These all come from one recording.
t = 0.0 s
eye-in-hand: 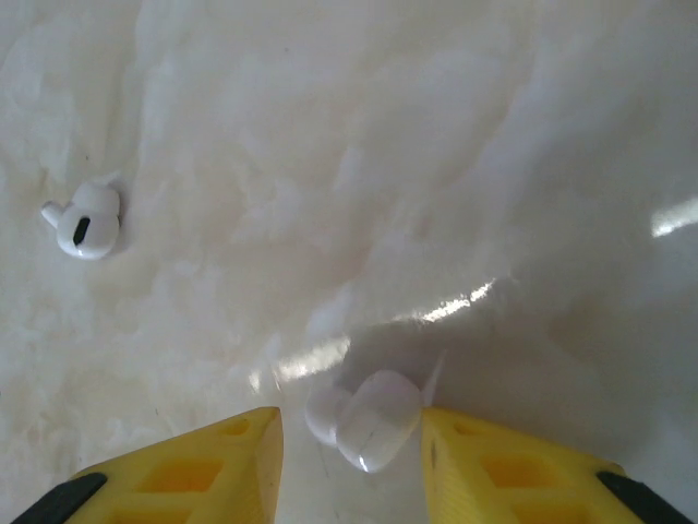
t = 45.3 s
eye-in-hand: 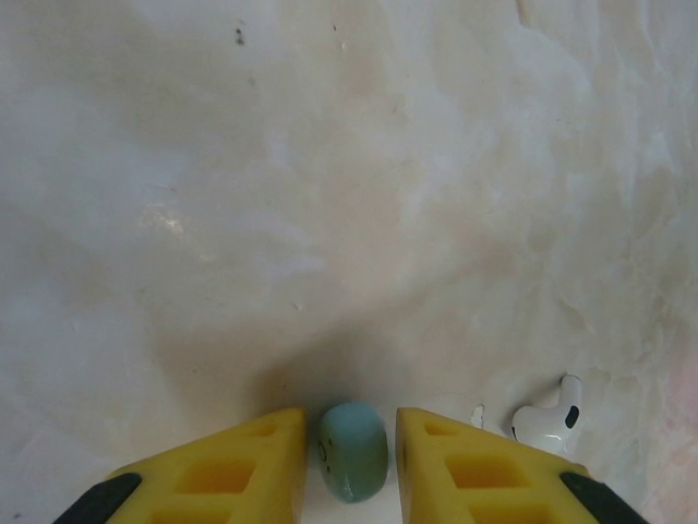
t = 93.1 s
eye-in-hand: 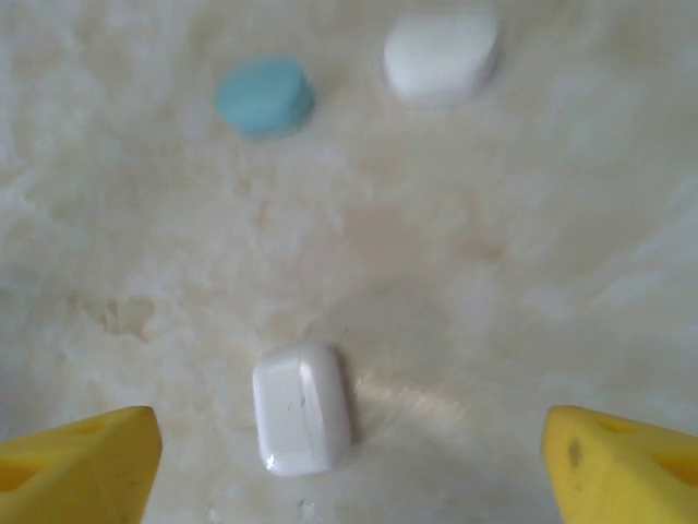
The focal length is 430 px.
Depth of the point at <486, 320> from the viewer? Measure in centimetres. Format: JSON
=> {"result_cm": 20.4}
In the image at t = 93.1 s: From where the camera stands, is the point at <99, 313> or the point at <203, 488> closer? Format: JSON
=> {"result": "point at <203, 488>"}
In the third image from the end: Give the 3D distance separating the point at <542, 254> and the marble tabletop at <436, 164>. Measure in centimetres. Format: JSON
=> {"result_cm": 2.8}
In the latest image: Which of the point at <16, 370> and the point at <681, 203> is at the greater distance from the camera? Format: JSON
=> {"result": "point at <16, 370>"}
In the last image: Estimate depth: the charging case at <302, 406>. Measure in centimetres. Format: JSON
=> {"result_cm": 19.8}
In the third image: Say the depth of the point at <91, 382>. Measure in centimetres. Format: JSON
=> {"result_cm": 26.3}
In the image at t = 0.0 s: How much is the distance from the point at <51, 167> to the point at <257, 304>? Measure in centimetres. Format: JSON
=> {"result_cm": 9.3}
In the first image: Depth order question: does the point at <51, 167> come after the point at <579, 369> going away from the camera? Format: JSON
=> {"result": true}
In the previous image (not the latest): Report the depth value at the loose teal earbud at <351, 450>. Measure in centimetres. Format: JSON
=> {"result_cm": 8.7}
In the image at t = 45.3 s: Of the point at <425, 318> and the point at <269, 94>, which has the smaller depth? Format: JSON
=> {"result": "point at <269, 94>"}
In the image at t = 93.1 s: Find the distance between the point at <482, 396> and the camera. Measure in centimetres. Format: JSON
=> {"result_cm": 19.5}
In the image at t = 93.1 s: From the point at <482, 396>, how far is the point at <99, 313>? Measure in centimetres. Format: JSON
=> {"result_cm": 23.9}
